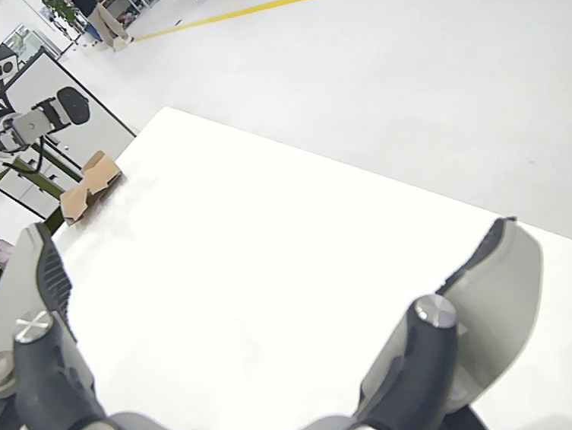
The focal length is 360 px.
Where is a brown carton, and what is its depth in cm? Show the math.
Pixel: (101, 173)
Edge pixels: (64, 217), (112, 159)
Size in the image = sqrt((112 - 64)^2 + (217 - 159)^2) = 75 px
Actual size: about 15.3 cm
Distance = focal length * actual size / size in the image = 360 * 15.3 / 75 = 73.4 cm
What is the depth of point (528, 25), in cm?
116.8
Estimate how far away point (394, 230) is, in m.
0.31
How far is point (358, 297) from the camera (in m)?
0.29
